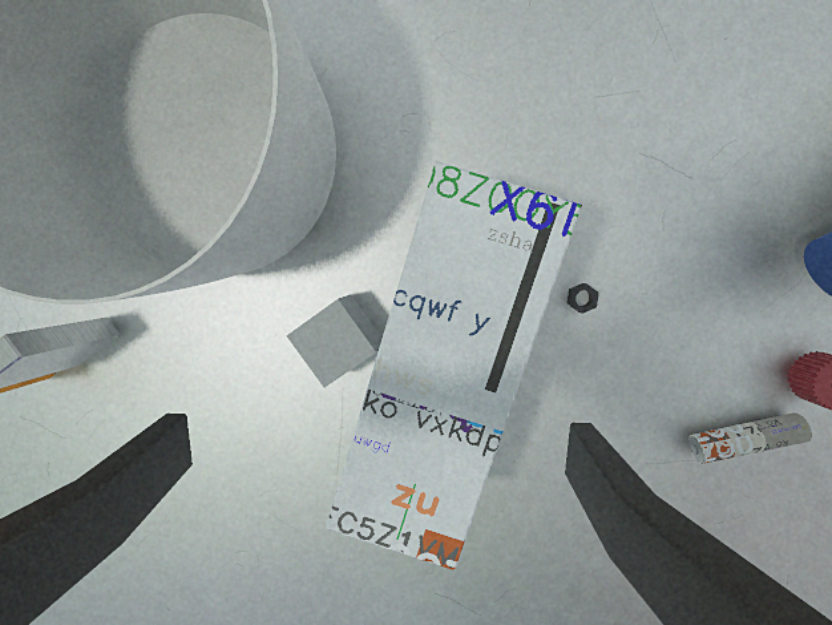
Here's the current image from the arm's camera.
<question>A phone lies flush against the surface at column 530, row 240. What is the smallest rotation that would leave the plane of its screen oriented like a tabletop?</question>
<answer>About 0 degrees.</answer>
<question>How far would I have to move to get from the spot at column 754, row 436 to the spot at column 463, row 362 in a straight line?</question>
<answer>About 0.163 meters.</answer>
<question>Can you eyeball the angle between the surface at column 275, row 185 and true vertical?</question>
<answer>About 2 degrees.</answer>
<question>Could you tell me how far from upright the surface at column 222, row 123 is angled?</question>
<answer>About 90 degrees.</answer>
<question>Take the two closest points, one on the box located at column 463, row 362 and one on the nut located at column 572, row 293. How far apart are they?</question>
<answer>About 0.026 meters.</answer>
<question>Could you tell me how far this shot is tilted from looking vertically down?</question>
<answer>About 7 degrees.</answer>
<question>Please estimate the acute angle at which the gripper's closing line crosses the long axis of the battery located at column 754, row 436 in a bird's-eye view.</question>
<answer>About 16 degrees.</answer>
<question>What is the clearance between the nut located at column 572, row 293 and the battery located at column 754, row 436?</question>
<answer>About 0.081 meters.</answer>
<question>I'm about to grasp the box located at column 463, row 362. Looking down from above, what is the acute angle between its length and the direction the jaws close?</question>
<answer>About 74 degrees.</answer>
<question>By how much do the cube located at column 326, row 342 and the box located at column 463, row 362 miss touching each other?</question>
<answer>About 0.004 meters.</answer>
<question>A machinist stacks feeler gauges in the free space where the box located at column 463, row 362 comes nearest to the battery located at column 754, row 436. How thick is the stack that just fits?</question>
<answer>About 0.106 meters.</answer>
